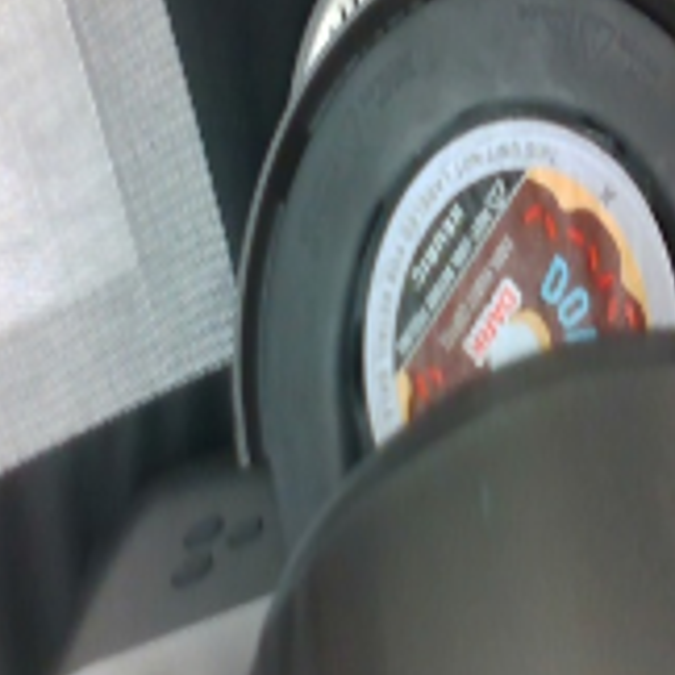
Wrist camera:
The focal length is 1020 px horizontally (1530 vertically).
Prompt: Is point <243, 89> at a shallower depth than point <268, 552>? Reply YES or NO.
Response: NO

Prompt: Is point <181, 593> at a shallower depth than point <6, 252>? Reply YES or NO.
Response: YES

Prompt: In this image, is point <197, 35> over 70cm away from the camera? Reply YES or NO.
Response: NO

Prompt: distance camera point <14, 102>
A rough figure will do.
Response: 46cm

Prompt: I'd like the distance from the camera to point <285, 85>. A rough figure will do.
Response: 45cm

Prompt: Length of the straight line joining point <285, 85> and point <14, 102>? A rough figure will do.
Response: 12cm

